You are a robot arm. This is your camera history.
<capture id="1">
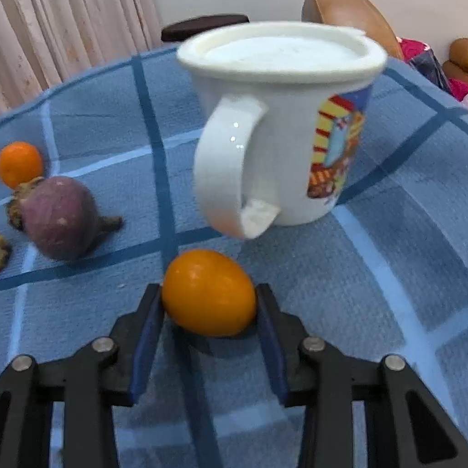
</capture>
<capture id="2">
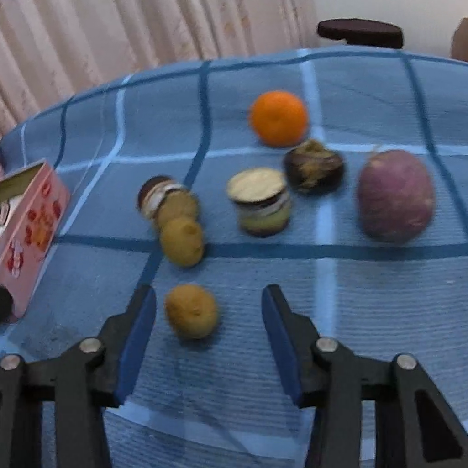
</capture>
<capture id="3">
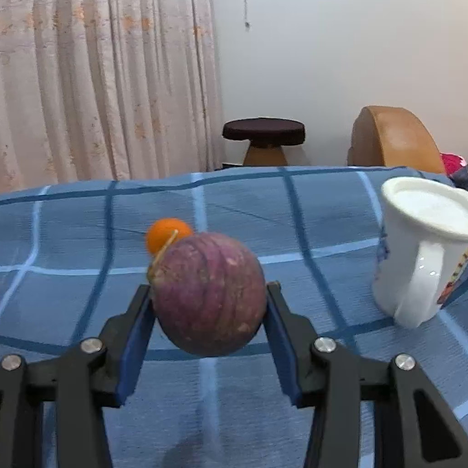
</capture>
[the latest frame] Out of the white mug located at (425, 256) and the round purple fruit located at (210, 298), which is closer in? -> Depth-wise, of the white mug located at (425, 256) and the round purple fruit located at (210, 298), the nearer is the round purple fruit.
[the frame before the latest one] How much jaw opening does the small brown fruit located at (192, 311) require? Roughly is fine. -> Side to side, the width of the small brown fruit located at (192, 311) is about 26 mm.
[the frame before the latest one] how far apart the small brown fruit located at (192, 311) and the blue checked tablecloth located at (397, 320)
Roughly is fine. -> The estimated distance from the blue checked tablecloth located at (397, 320) to the small brown fruit located at (192, 311) is 102 mm.
